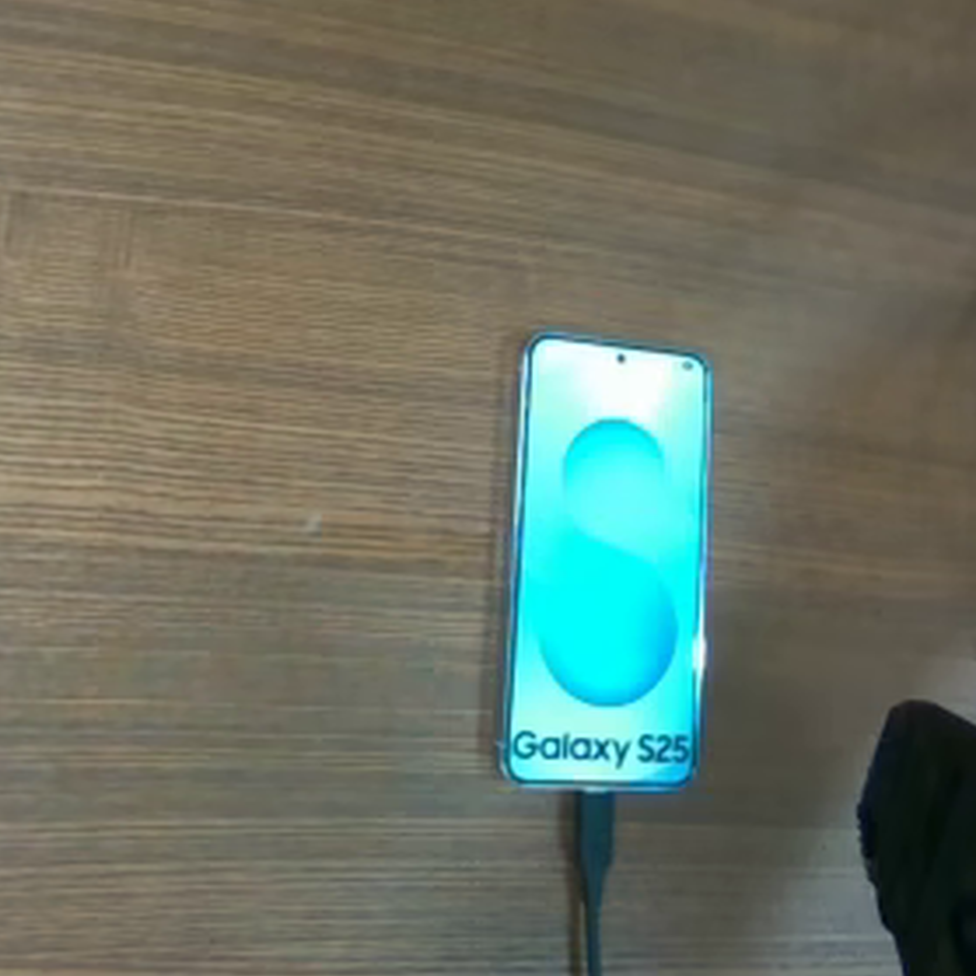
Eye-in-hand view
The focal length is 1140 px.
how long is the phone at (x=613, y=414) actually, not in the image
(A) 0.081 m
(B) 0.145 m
(B)

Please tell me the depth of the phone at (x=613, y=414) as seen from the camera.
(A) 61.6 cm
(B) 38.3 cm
(B)

